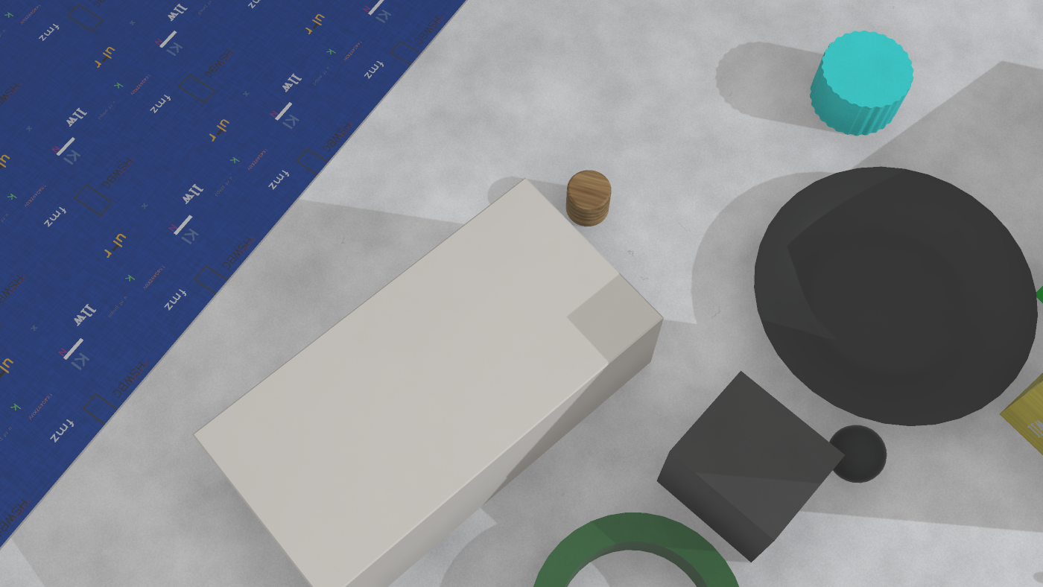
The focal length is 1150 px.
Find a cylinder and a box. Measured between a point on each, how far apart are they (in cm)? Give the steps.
Cylinder: at (588, 198), depth ~ 63.4 cm
Box: at (433, 393), depth ~ 54.6 cm
Offset across the image ~ 12.7 cm
Depth offset = 63.4 - 54.6 = 8.8 cm
Total distance = sqrt(offset across the image**2 + depth offset**2) = sqrt(12.7**2 + 8.8**2) = 15.5 cm
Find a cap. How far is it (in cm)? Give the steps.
Position in the image: (861, 83)
Edges: (836, 131), (884, 35)
Size in pixels = sqrt((884 - 836)**2 + (131 - 35)**2) = 107 px
Real size ~ 6.1 cm
Depth = focal length * real size / size in pixels = 1150 * 6.1 / 107 = 65.6 cm
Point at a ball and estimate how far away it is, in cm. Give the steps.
Position in the image: (859, 454)
Edges: (855, 424), (862, 482)
Size in pixels = sqrt((862 - 855)**2 + (482 - 424)**2) = 58 px
Real size ~ 2.9 cm
Depth = focal length * real size / size in pixels = 1150 * 2.9 / 58 = 57.5 cm
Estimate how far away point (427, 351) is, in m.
0.554
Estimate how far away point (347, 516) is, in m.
0.524
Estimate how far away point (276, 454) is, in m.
0.535
